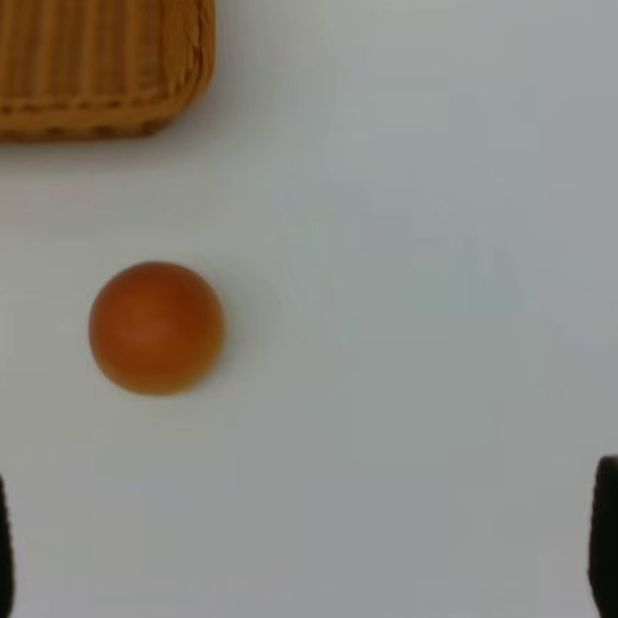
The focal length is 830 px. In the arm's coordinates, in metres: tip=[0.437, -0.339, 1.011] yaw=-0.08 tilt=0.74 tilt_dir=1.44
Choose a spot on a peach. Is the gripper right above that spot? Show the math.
Peach: pixel (157, 326)
Spot straight below the gripper: (248, 570)
Offset right in the picture: about -0.042 m
Offset up in the picture: about 0.104 m
Picture right, in the arm's axes = (cos(yaw), sin(yaw)) = (cos(-0.08), sin(-0.08)) = (0.997, -0.080)
Picture up, in the arm's axes = (-sin(yaw), cos(yaw)) = (0.080, 0.997)
Move = offset right * picture right + offset up * picture up = -0.042 * (0.997, -0.080) + 0.104 * (0.080, 0.997) = (-0.034, 0.107) m
Goal = tip + move = (0.437, -0.339) + (-0.034, 0.107) = (0.403, -0.232) m
Distance to move = sqrt((-0.034)^2 + 0.107^2) = 0.112 m
Lined up (within 0.02 m)? 0.112 >= 0.02, so no
